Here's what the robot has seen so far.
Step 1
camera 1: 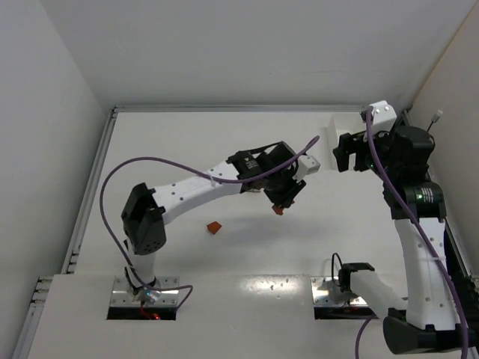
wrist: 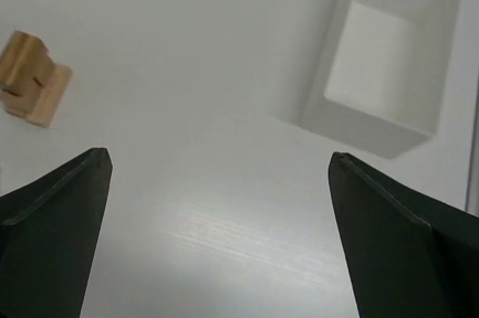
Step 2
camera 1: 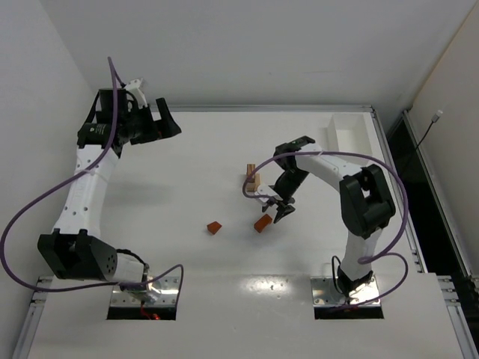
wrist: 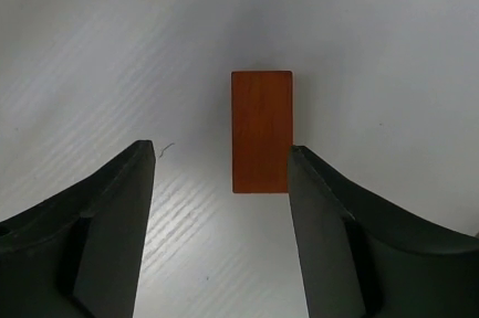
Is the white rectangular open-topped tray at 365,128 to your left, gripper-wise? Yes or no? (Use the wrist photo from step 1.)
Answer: No
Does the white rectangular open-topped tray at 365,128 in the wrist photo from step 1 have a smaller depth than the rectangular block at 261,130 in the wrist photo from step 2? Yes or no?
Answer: No
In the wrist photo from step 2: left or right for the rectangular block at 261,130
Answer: Right
